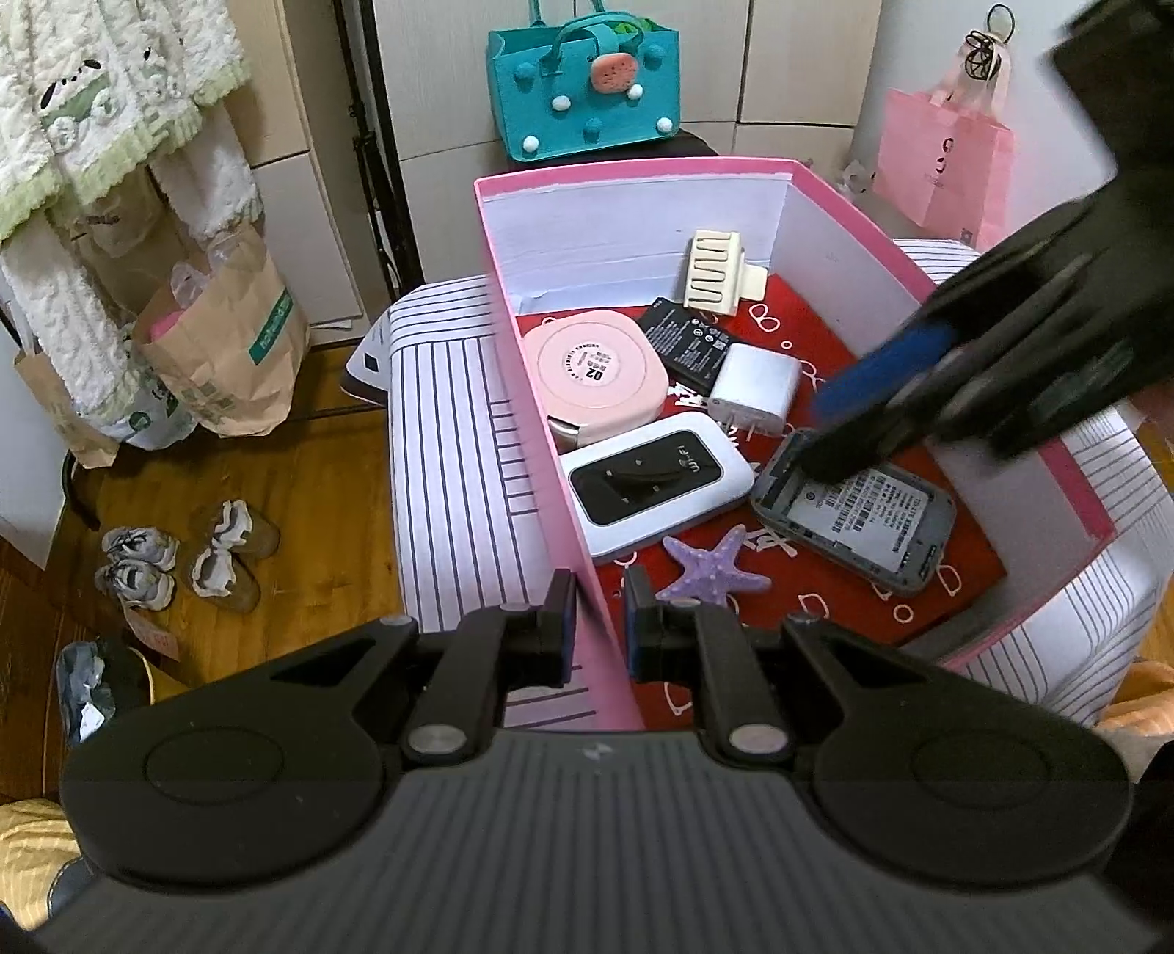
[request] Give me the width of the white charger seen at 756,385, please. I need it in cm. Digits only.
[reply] 4.2
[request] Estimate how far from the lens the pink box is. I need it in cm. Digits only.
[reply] 31.3
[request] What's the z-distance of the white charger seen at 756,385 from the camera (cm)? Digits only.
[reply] 28.3
